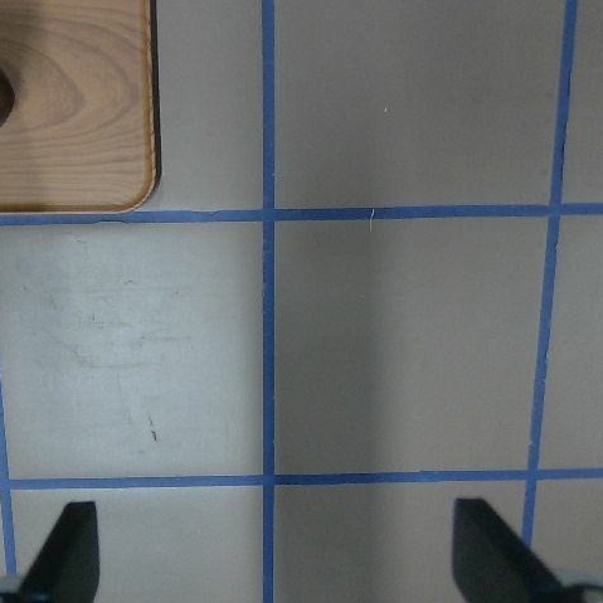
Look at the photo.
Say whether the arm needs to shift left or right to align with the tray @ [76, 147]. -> left
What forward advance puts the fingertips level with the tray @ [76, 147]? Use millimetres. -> 337
